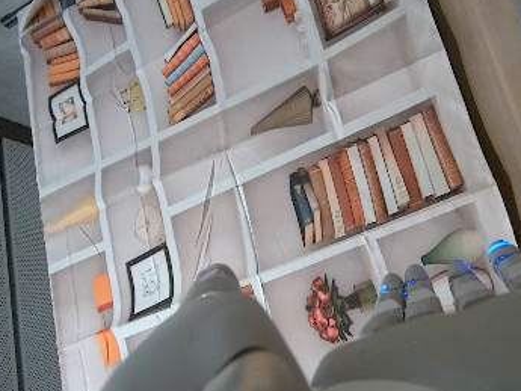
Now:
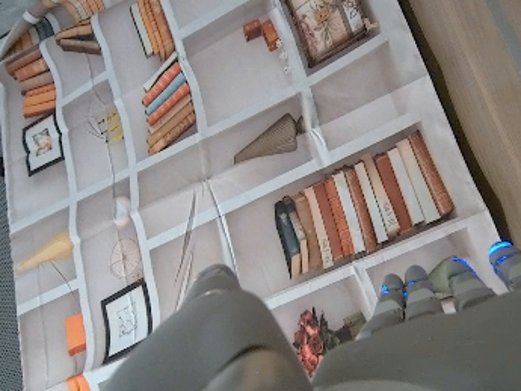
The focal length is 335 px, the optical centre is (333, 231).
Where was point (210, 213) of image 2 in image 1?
[228, 182]
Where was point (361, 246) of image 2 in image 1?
[372, 218]
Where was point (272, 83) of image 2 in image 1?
[289, 56]
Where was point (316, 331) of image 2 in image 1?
[327, 296]
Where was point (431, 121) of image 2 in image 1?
[445, 96]
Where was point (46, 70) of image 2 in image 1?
[69, 39]
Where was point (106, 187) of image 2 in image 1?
[129, 156]
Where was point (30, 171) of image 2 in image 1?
[57, 138]
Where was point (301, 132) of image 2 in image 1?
[316, 105]
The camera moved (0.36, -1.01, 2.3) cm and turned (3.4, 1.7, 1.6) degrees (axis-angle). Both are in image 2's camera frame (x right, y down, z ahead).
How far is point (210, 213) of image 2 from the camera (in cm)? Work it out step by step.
In image 1: (228, 182)
Lens distortion: small
With the camera's turn undone = (228, 182) rotated by (-3.4, -1.7, -1.6) degrees = (217, 205)
Parallax in y = 205 − 213 = -8 px, too small to triangulate
Depth ≈ 57.1 cm
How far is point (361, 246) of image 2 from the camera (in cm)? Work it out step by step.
In image 1: (372, 218)
Lens distortion: small
With the camera's turn undone = (372, 218) rotated by (-3.4, -1.7, -1.6) degrees = (362, 237)
Parallax in y = 237 − 246 = -9 px, too small to triangulate
Depth ≈ 48.1 cm
